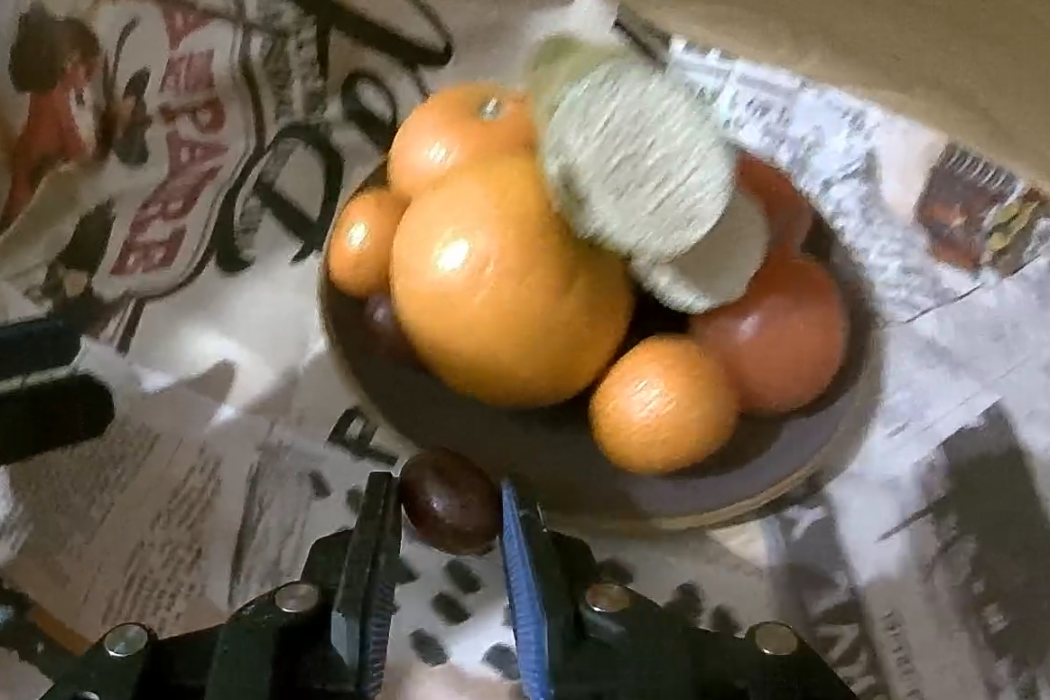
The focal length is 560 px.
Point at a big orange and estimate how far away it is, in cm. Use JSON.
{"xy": [516, 311], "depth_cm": 12.2}
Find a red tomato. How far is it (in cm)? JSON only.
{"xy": [777, 340], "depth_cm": 12.5}
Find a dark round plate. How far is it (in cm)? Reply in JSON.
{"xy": [547, 445], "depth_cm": 15.4}
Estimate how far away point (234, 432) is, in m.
0.174
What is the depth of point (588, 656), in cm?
7.1
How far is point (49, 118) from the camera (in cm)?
26.1
